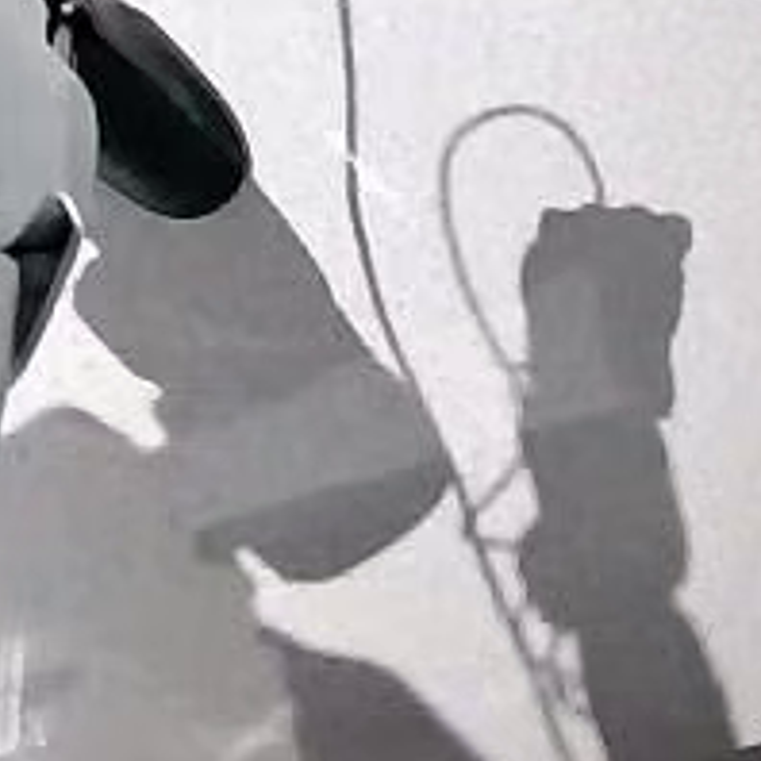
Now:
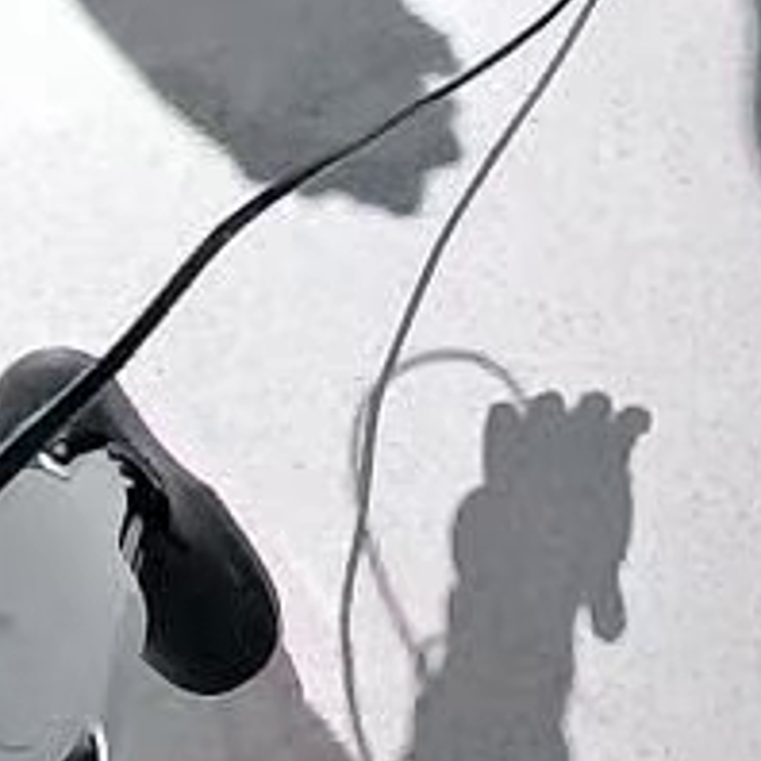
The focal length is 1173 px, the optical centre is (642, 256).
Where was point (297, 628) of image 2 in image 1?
[281, 156]
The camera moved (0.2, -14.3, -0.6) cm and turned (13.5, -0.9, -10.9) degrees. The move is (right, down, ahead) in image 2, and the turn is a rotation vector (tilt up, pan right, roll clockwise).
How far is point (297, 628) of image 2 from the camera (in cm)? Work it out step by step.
Match in image 1: (281, 156)
Lens distortion: small
Corrected for the turn = (281, 156) rotated by (-13.5, 0.9, 10.9) degrees = (300, 367)
Shift in y = 367 - 628 = -261 px
Pixels from centre = 367 - 256 = 111 px
Depth = (focal length * move down - pixels from centre * move ahead) / shift = (1173 * (-14.3) - 111 * (-0.6)) / (-261) = (-16773.9 - (-66.6)) / (-261) = -16707.3 / (-261) = 64.0 cm
